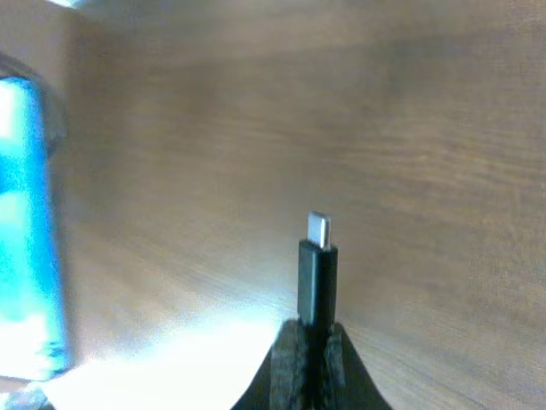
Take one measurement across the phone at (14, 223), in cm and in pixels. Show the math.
Physical span ≈ 15.2 cm
Opposite edges: (14, 78), (14, 377)
Span in pixels = 377 - 78 = 299 px
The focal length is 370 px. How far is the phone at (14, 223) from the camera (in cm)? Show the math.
Depth = focal length · physical span / span in pixels = 370 · 15.2 / 299 = 18.8 cm
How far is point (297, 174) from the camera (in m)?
0.343
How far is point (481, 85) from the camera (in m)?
0.245
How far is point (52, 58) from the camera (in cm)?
75.9
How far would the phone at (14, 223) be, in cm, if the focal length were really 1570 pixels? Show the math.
Depth = focal length · physical span / span in pixels = 1570 · 15.2 / 299 = 79.8 cm
